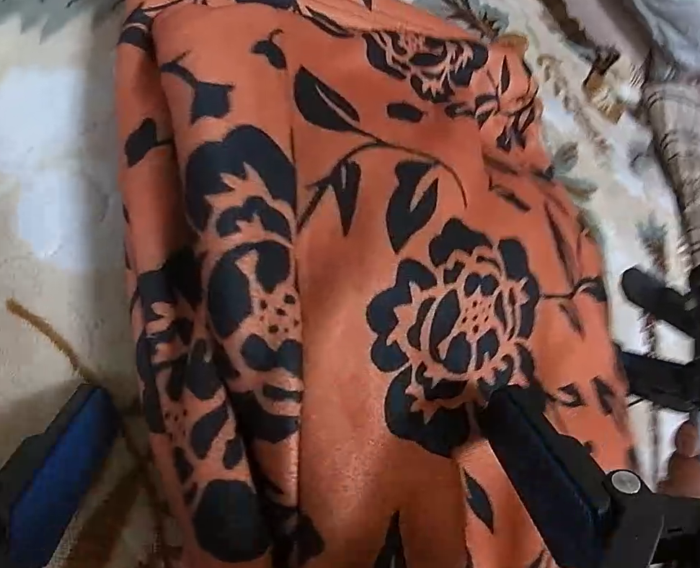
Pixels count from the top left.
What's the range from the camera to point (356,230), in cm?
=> roughly 10cm
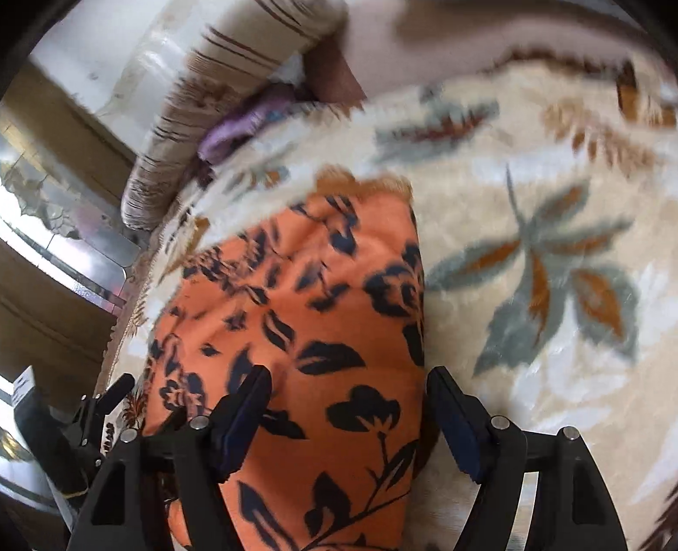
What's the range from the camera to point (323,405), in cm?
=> roughly 11cm
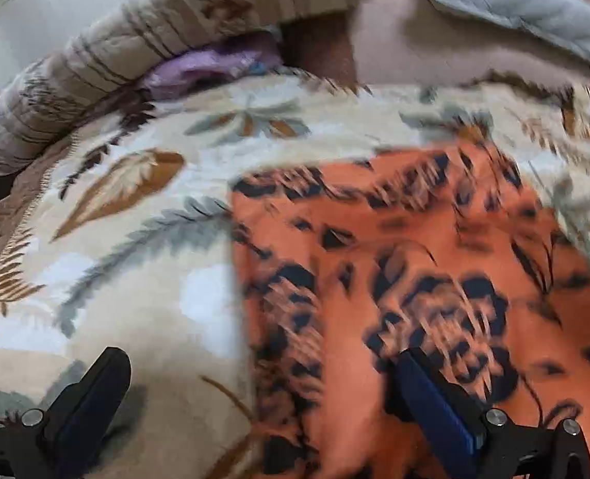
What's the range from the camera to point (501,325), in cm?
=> roughly 12cm
